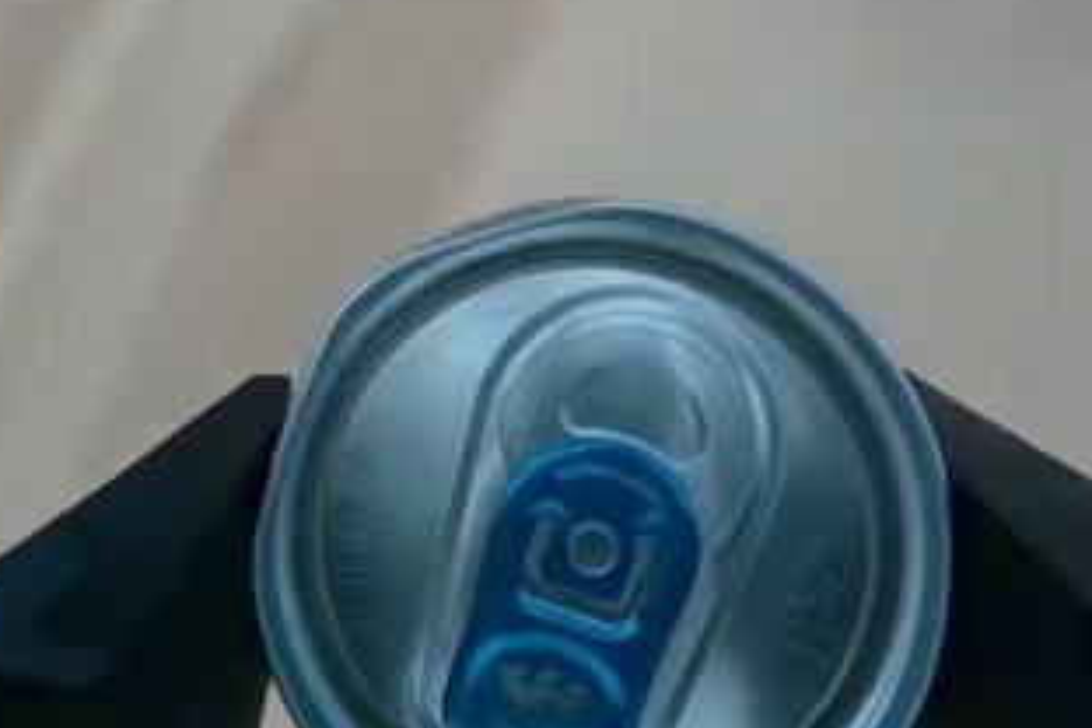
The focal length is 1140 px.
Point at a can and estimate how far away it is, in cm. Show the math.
Location: (600, 540)
Endpoints: (264, 519), (943, 519)
Size in the image = 943 - 264 = 679 px
True size ~ 4.6 cm
Depth = focal length * true size / size in the image = 1140 * 4.6 / 679 = 7.7 cm
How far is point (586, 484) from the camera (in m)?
0.08
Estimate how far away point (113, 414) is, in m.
0.24
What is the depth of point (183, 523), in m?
0.07
